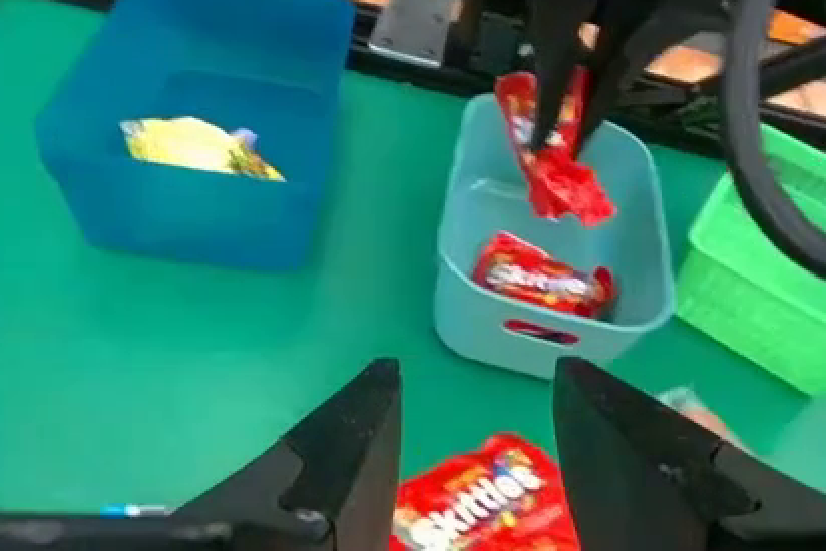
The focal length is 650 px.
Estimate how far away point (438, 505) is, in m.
0.25
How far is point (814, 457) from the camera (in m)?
0.31
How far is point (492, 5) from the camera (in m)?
0.42
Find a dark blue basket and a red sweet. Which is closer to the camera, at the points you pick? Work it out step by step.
Dark blue basket: pixel (217, 49), depth ≈ 42.2 cm
Red sweet: pixel (564, 187), depth ≈ 26.4 cm
Comparison: 26.4 < 42.2
Answer: red sweet
